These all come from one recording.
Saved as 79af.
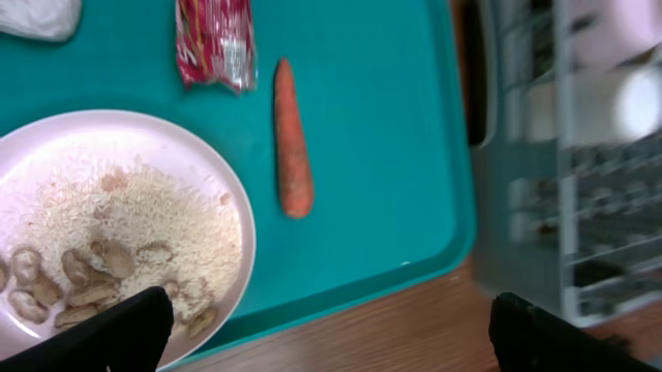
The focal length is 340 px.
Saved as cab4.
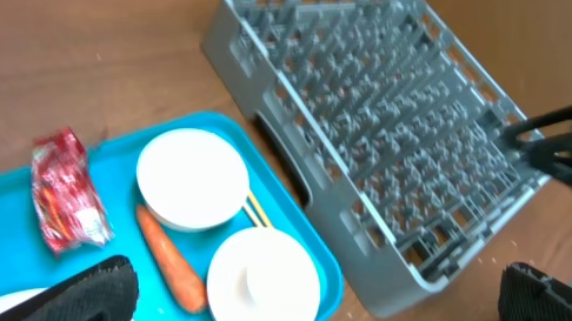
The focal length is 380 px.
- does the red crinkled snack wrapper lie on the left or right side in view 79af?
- left
